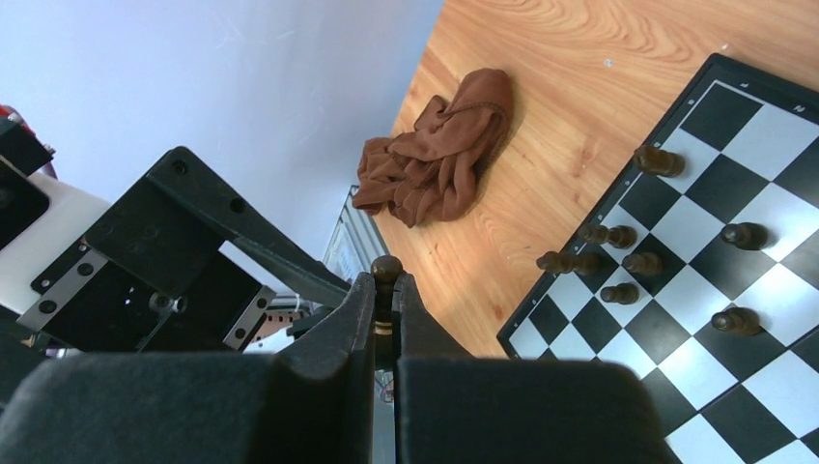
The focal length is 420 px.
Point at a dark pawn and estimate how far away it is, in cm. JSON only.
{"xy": [746, 236], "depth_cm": 22.4}
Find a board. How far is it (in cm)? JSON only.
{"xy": [732, 384], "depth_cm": 23.6}
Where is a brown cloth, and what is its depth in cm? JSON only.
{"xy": [422, 168], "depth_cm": 49.5}
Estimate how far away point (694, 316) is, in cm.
25.5
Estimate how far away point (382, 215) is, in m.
0.654
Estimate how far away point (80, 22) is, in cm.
46.9
